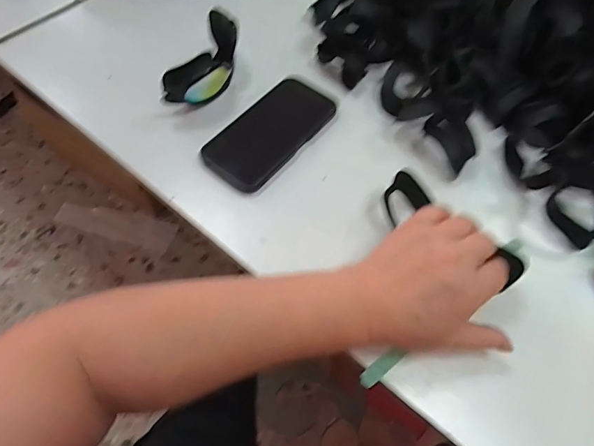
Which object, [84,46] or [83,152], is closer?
[84,46]

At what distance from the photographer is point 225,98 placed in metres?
0.476

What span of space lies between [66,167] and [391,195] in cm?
126.4

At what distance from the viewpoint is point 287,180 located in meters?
0.427

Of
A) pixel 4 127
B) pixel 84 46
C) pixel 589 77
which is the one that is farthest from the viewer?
pixel 4 127

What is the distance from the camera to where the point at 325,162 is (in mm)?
438

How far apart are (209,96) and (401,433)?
905 millimetres

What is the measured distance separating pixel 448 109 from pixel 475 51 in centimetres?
8.6

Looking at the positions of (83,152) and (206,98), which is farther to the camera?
(83,152)

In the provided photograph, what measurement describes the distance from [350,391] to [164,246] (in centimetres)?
70.3

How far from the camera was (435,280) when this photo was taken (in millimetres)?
298

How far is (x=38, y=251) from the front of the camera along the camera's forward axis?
3.802 feet

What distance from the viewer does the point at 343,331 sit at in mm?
296

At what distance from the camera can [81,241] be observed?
1.177 meters

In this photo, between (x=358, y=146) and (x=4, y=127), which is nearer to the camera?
(x=358, y=146)

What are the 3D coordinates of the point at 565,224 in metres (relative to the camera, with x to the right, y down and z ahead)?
(0.263, 0.000, 0.403)

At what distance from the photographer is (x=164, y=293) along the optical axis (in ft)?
0.899

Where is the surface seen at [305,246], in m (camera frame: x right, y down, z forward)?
(0.008, 0.022, 0.398)

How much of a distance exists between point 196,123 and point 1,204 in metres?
1.126

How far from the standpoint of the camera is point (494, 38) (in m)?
0.456

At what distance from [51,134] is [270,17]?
98.7 centimetres

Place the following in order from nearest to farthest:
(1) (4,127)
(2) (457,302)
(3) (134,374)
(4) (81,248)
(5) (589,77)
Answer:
1. (3) (134,374)
2. (2) (457,302)
3. (5) (589,77)
4. (4) (81,248)
5. (1) (4,127)

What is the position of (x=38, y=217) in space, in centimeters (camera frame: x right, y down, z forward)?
(-77.7, -1.8, 117.5)
